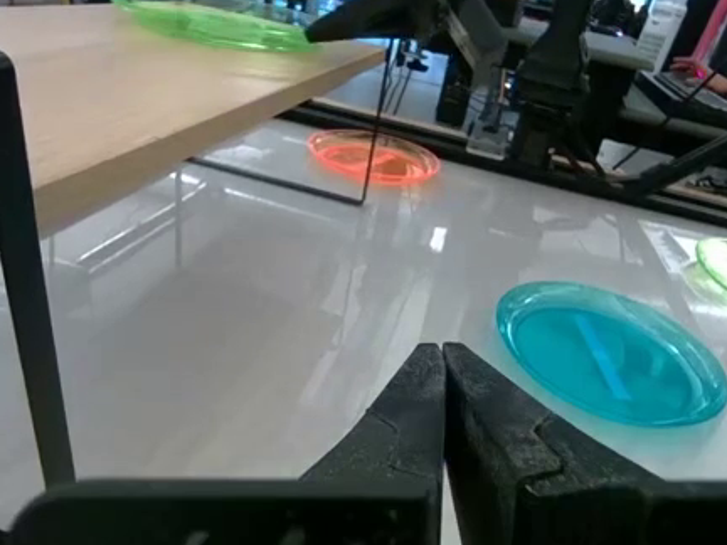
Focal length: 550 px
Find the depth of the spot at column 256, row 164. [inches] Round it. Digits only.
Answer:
24
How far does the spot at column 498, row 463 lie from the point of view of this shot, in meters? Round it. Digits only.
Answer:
0.06
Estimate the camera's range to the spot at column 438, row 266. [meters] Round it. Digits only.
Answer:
0.46
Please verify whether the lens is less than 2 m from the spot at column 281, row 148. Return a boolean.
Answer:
true
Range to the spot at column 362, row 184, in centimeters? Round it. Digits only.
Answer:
60
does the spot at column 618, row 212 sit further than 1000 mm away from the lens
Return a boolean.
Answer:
false
